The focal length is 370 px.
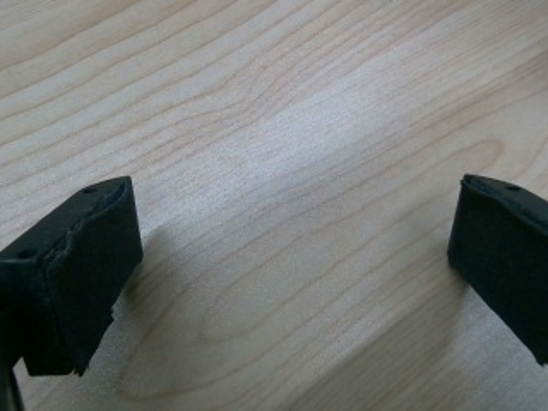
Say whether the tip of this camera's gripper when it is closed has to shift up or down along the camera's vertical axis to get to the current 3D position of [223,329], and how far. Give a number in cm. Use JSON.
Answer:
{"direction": "down", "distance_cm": 2.4}

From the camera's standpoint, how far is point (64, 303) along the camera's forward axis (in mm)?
62

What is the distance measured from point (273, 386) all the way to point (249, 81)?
0.297 ft

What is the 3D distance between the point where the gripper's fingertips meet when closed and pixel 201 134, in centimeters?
4.2

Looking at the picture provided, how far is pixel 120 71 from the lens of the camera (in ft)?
0.40

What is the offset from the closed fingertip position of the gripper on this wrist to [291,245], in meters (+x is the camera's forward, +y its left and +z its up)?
(-0.013, 0.004, -0.004)

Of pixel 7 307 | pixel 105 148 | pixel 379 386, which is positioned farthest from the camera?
pixel 105 148

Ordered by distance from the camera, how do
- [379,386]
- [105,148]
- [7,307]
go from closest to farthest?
[7,307] < [379,386] < [105,148]

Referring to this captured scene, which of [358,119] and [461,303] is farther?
[358,119]

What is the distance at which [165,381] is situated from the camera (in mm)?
85

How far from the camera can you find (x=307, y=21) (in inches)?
5.26

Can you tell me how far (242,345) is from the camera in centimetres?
8.9

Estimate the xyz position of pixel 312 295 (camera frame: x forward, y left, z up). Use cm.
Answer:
(9.4, -1.0, -2.3)

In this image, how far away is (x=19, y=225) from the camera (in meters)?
0.10

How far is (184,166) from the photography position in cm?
10.8

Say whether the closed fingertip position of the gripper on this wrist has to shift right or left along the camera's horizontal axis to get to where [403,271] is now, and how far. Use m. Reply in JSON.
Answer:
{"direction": "right", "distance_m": 0.025}

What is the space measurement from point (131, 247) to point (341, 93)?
0.08m

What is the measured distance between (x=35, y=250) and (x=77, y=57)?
0.296ft

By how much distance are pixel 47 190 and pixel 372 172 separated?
9.4 cm

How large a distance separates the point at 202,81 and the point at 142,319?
0.08m

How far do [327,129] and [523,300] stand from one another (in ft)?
0.22

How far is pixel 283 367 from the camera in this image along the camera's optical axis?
8.7 centimetres

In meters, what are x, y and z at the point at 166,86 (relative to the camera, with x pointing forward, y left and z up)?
(0.120, 0.035, 0.039)

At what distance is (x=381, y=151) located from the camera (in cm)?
11.2

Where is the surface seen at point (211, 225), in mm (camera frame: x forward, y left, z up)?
(101, 17, -5)

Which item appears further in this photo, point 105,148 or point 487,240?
point 105,148

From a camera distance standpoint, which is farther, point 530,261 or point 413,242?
point 413,242
